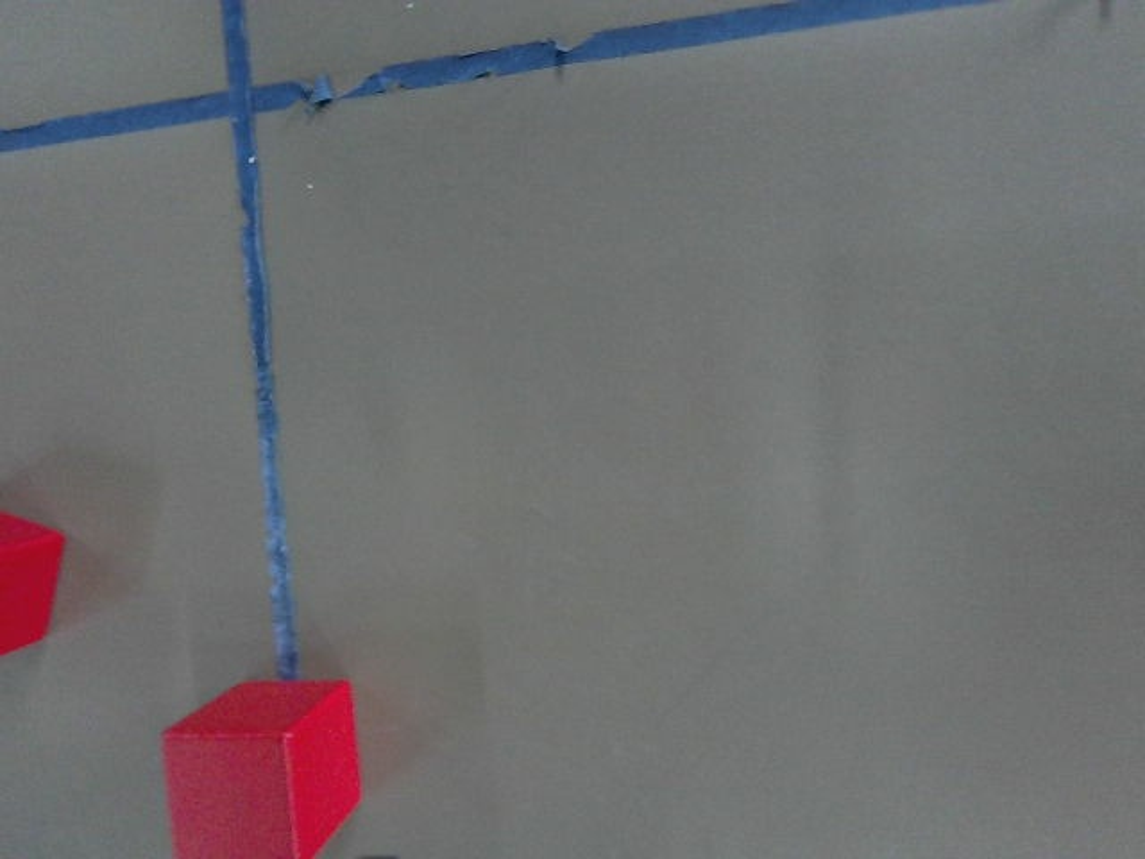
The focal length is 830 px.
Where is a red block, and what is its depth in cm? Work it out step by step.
Position in the image: (263, 782)
Edge pixels: (167, 772), (357, 768)
Size in the image = √((357 − 167)² + (772 − 768)²) = 190 px
True size ≈ 6.7 cm
Depth = focal length × true size ÷ size in the image = 830 × 6.7 ÷ 190 = 29.3 cm
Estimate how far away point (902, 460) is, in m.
0.288
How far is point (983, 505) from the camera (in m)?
0.285
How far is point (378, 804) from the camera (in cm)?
33.0
